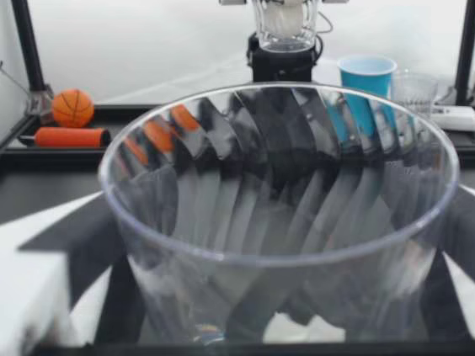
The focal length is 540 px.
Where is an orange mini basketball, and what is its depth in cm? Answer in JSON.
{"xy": [72, 107], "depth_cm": 88.1}
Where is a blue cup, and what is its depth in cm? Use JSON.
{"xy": [366, 78], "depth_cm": 82.3}
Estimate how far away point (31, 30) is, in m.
0.894
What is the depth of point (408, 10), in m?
0.989
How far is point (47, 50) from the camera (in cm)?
93.7
